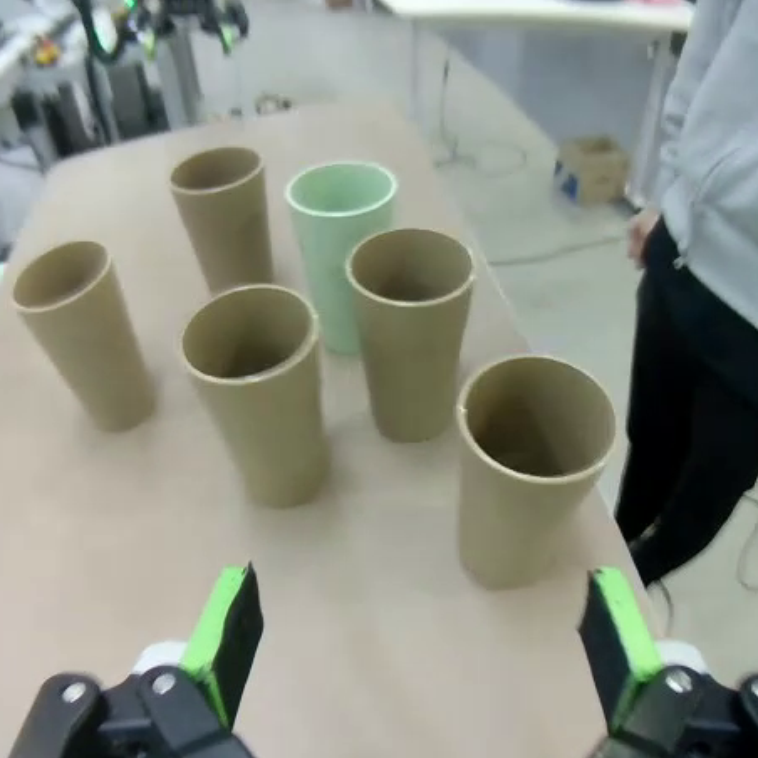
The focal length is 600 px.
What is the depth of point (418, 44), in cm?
172.4
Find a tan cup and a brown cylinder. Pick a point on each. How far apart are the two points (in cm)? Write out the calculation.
Tan cup: at (83, 354), depth ~ 43.1 cm
Brown cylinder: at (250, 346), depth ~ 41.7 cm
Difference in the image plane ~ 14.0 cm
Depth difference = 43.1 - 41.7 = 1.4 cm
Distance = sqrt(difference in the image plane**2 + depth difference**2) = sqrt(14.0**2 + 1.4**2) = 14.1 cm
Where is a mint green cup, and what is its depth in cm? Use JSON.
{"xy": [342, 217], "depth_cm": 43.5}
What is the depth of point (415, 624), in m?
0.398
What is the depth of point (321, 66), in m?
3.683
